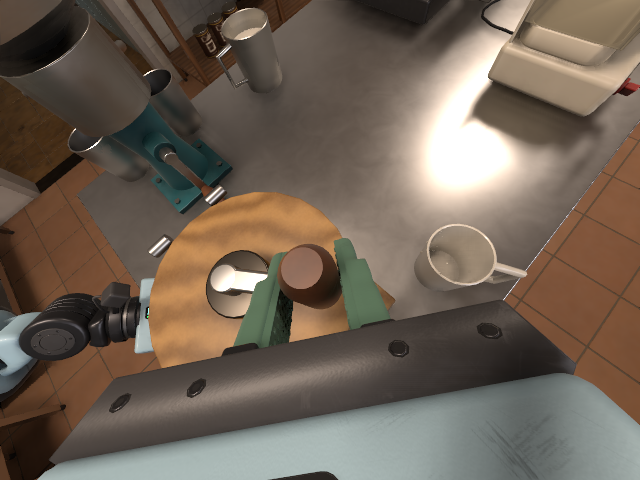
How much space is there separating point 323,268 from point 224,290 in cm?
11.2

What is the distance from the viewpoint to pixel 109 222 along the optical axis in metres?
0.576

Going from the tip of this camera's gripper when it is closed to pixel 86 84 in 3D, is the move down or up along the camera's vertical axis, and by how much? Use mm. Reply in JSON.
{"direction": "up", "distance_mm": 221}

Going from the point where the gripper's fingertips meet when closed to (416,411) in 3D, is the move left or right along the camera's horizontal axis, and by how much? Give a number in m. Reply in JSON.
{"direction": "right", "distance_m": 0.021}

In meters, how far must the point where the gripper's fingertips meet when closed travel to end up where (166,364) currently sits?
0.174

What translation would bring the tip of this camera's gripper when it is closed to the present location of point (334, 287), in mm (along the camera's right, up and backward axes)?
(10, -10, 42)

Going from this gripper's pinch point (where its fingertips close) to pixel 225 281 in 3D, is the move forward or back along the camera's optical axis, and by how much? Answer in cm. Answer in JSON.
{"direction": "forward", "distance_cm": 2.9}

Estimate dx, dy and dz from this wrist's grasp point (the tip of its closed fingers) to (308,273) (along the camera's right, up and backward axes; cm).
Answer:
(-0.1, -0.2, 5.4)

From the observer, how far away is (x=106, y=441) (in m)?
0.052

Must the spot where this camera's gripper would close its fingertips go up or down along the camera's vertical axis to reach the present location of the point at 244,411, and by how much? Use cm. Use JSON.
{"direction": "down", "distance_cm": 2.5}

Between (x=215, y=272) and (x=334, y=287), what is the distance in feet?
0.381

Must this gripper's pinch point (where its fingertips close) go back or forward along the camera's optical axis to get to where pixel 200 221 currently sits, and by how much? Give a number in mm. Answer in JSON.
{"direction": "forward", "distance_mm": 101}

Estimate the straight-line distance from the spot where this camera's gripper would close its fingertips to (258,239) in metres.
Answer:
0.103

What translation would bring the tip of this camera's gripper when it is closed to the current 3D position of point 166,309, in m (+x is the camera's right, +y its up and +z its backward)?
(-0.143, -0.054, -0.074)

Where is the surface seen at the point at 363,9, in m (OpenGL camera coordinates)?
(0.130, 0.688, -0.703)

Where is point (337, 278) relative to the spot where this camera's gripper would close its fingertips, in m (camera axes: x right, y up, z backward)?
(0.012, -0.006, 0.041)

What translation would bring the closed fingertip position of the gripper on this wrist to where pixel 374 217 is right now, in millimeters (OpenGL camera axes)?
(114, 58, -326)

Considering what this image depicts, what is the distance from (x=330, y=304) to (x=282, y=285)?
4.2 cm

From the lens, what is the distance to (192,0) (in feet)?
6.088

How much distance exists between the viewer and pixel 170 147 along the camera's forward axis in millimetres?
430
